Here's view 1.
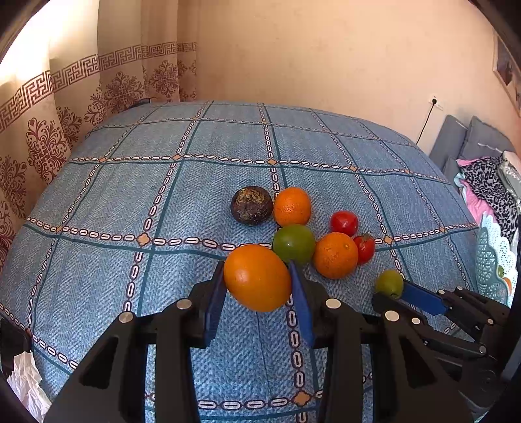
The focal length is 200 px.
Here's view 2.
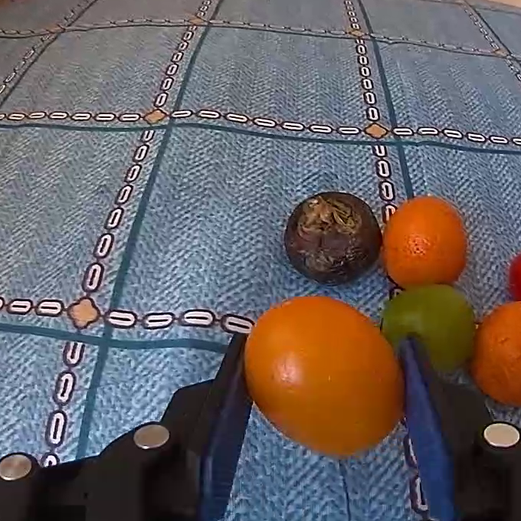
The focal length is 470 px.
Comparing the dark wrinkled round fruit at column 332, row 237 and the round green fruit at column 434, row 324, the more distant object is the dark wrinkled round fruit.
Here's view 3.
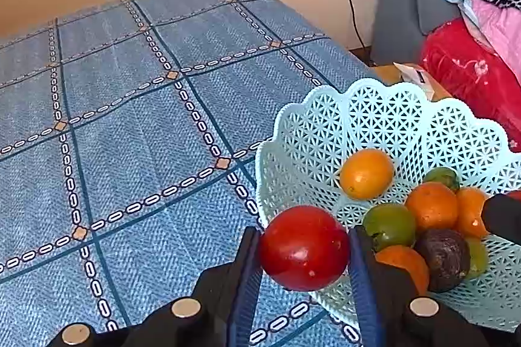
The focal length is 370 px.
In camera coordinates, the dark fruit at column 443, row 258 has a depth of 206 mm.
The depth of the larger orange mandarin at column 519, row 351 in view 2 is 150 mm.
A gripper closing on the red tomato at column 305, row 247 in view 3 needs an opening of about 29 mm.
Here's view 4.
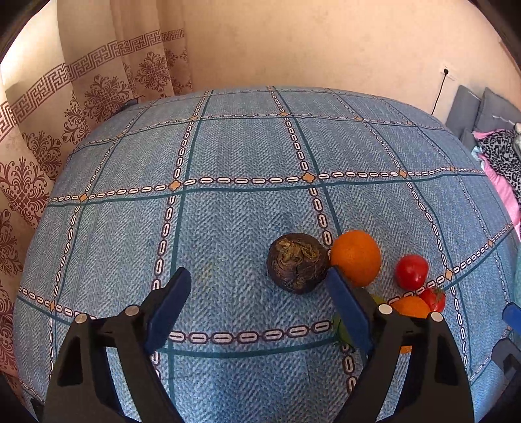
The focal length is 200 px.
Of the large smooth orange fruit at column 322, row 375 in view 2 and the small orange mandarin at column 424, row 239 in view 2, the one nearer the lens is the large smooth orange fruit.
